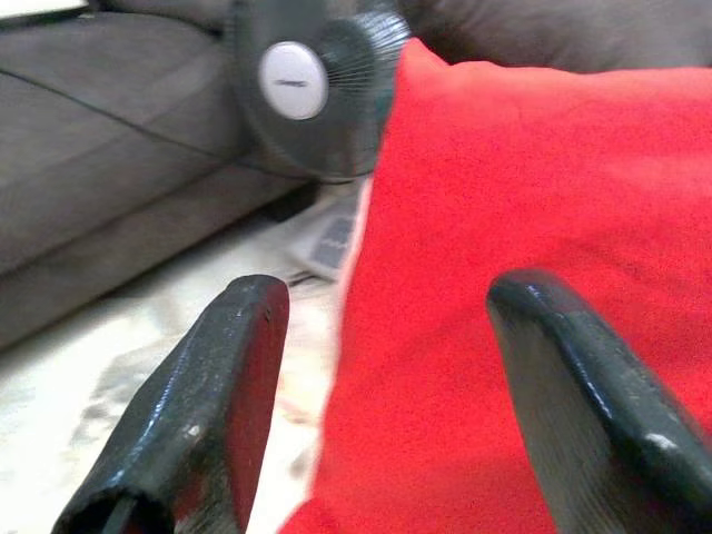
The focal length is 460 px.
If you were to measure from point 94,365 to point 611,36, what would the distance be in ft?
2.884

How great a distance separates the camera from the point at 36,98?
612mm

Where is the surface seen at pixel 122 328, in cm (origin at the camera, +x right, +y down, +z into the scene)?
(-44.4, 12.5, 84.9)

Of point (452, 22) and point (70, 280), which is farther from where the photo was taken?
point (70, 280)

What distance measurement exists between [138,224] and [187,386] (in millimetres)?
822

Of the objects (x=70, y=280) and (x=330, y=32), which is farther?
(x=70, y=280)

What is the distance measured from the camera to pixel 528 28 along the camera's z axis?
368 millimetres

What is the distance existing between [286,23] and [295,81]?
7.3cm

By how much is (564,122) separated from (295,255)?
745mm

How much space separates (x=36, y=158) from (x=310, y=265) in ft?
1.540

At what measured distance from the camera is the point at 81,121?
24.93 inches

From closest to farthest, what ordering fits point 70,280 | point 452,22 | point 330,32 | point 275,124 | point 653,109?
point 653,109 → point 452,22 → point 330,32 → point 275,124 → point 70,280

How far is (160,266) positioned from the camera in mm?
958

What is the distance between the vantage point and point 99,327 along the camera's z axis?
85.4 cm

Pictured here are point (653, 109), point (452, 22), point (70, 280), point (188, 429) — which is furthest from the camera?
point (70, 280)

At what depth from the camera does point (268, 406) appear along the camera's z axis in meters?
0.081

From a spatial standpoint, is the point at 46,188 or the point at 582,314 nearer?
the point at 582,314

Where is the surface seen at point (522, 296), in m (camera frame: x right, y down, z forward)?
(0.031, 0.006, 0.086)

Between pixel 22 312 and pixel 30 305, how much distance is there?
0.59 inches

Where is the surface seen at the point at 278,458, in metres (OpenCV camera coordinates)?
(-0.115, 0.285, 0.651)

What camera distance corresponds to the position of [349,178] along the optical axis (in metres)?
0.729

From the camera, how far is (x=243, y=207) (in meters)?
0.907

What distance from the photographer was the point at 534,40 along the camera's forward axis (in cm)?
36.7
